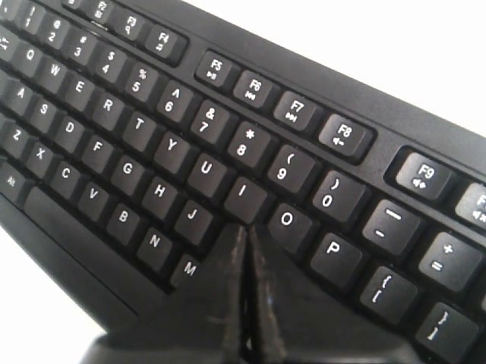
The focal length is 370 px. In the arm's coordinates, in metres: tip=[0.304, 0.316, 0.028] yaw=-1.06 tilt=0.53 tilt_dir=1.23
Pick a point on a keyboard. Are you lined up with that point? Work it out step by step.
Keyboard: pixel (153, 132)
Spot straight below the gripper: (264, 260)
Gap right in the picture ≈ -0.051 m
Gap up in the picture ≈ 0.049 m
Picture right, in the arm's axes = (cos(yaw), sin(yaw)) = (cos(-1.06), sin(-1.06)) = (0.489, -0.872)
Picture up, in the arm's axes = (-sin(yaw), cos(yaw)) = (0.872, 0.489)
Move = gap right × picture right + gap up × picture up = -0.051 × (0.489, -0.872) + 0.049 × (0.872, 0.489) = (0.018, 0.068) m
New position = tip + move = (0.304, 0.316) + (0.018, 0.068) = (0.322, 0.384) m
Distance to move = √(0.018² + 0.068²) = 0.070 m
Lined up (within 0.02 m)? 0.070 ≥ 0.02, so no
